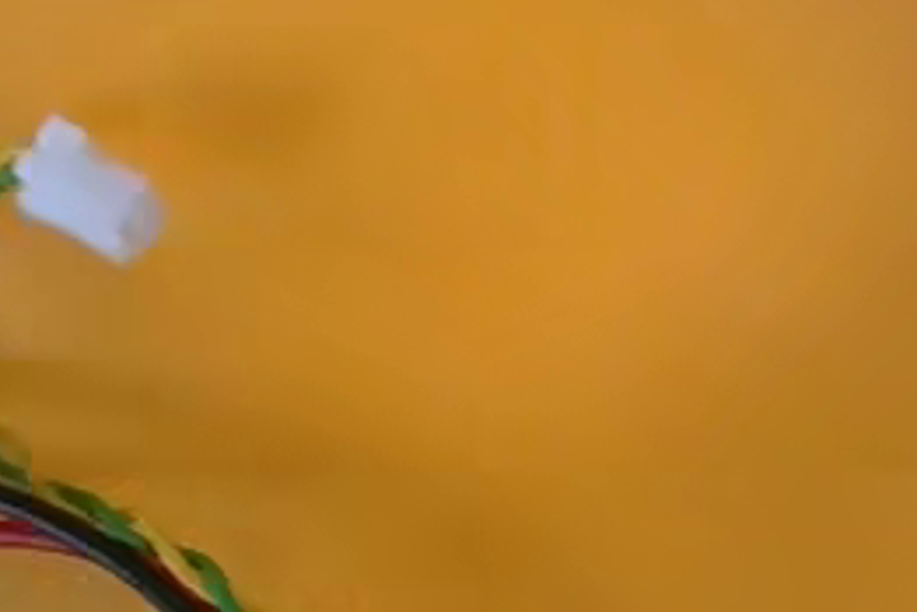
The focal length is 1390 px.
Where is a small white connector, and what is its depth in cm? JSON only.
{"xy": [64, 180], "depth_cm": 9.3}
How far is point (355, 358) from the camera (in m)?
0.097
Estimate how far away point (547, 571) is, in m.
0.104
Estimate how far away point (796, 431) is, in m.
0.098
